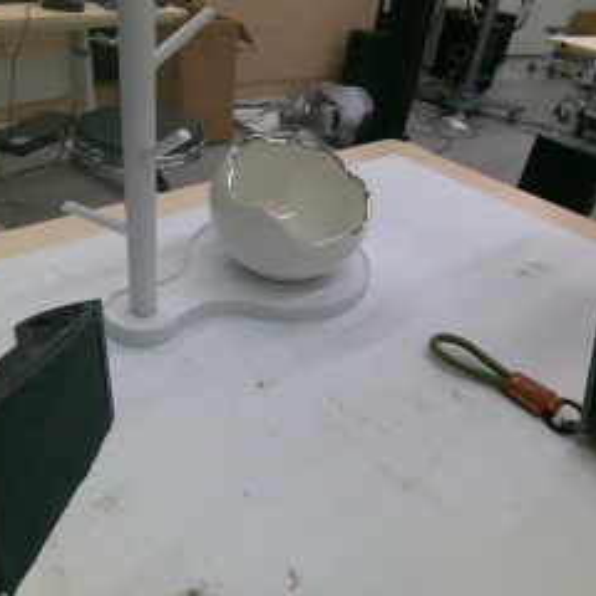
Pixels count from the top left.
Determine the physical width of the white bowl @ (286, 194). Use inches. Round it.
Something like 5 in.
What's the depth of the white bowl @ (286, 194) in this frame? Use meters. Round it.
Approximately 0.49 m.
